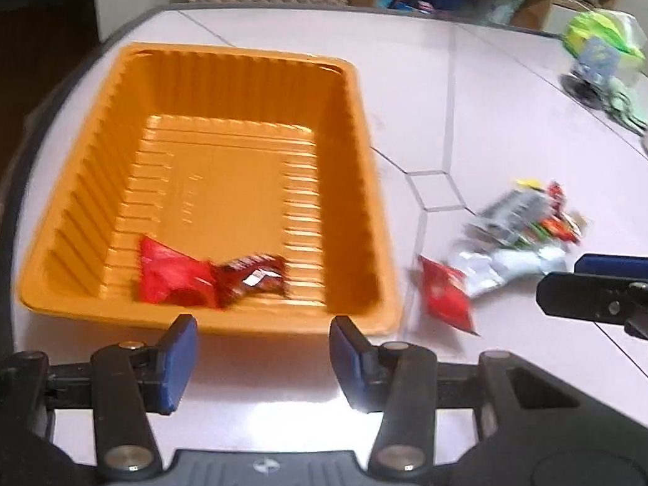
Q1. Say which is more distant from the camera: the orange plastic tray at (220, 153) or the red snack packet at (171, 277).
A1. orange plastic tray

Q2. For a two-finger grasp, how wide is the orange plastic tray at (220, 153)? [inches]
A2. 8.4

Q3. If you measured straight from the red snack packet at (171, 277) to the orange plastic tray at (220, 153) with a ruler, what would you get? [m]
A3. 0.162

